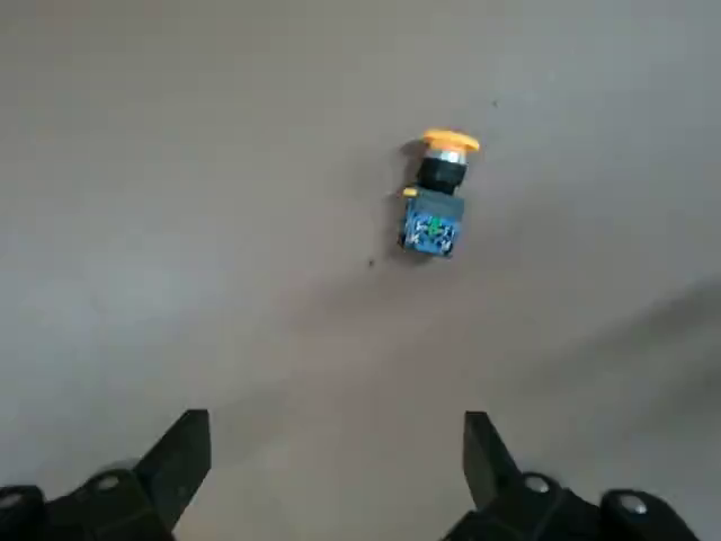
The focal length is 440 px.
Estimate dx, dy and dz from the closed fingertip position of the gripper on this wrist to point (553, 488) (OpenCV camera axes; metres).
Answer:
(0.050, -0.005, -0.062)

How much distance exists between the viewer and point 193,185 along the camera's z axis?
0.281m

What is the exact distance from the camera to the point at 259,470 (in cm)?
30.7

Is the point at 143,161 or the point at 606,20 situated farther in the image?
the point at 606,20

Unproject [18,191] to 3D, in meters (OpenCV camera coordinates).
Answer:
(-0.214, -0.053, 0.270)

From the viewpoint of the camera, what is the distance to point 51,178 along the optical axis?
27.1cm

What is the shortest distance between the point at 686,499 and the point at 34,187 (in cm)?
52.5

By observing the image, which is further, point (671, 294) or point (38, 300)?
point (671, 294)

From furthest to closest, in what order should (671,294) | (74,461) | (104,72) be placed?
(671,294), (74,461), (104,72)

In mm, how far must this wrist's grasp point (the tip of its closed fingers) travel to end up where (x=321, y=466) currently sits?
178

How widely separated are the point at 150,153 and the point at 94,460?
8.21 inches

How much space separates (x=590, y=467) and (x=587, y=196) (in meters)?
0.206

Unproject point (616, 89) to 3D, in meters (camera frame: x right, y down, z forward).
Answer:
(0.178, -0.131, 0.303)

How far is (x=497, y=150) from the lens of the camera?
0.979 ft

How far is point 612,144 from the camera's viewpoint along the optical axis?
0.307 m

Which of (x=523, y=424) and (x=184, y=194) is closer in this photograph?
(x=184, y=194)

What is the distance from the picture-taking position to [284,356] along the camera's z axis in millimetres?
300

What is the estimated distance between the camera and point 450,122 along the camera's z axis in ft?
0.961

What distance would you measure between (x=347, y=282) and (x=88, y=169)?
0.179 meters

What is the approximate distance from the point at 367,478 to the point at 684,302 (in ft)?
0.888

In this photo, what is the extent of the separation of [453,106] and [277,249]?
152 mm

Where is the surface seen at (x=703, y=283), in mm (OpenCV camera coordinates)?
(257, 5, 326)

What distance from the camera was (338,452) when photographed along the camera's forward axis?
31.1 cm

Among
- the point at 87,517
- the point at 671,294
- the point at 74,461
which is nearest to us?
the point at 87,517

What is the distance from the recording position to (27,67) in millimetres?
263

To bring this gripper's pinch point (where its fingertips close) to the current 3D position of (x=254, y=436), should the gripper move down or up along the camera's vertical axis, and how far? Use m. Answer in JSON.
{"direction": "down", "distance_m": 0.061}

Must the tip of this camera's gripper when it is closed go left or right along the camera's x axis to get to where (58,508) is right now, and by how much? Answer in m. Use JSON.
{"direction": "left", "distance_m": 0.059}
